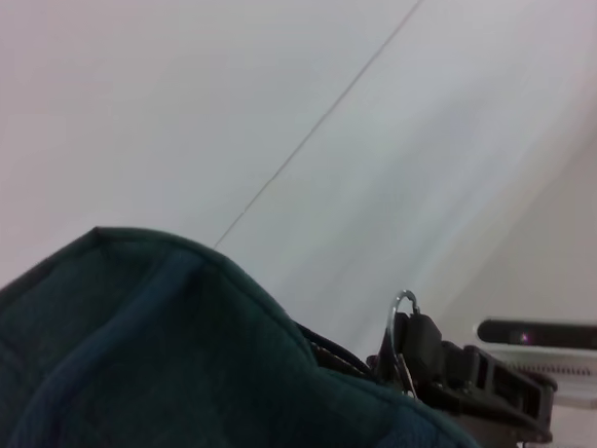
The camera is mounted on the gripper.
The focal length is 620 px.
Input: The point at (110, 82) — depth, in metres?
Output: about 0.462 metres
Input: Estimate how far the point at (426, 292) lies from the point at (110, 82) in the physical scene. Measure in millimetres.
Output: about 1014 millimetres
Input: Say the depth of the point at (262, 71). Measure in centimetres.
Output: about 56.7 centimetres
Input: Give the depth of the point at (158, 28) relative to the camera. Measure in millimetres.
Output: about 463 millimetres
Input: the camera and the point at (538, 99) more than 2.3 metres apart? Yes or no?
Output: no
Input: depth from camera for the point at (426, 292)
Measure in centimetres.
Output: about 135.3 centimetres
